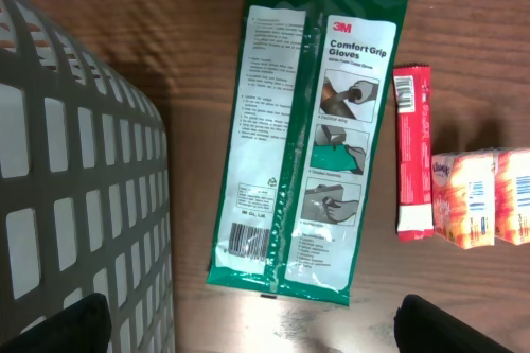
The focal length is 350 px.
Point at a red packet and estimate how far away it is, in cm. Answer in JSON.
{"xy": [410, 75], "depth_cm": 30.2}
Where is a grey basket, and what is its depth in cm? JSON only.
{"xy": [62, 155], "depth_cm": 13.0}
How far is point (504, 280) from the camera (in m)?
0.324
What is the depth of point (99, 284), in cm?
15.5
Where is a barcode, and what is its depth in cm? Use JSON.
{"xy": [248, 242], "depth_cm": 32.3}
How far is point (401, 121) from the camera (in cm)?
30.4
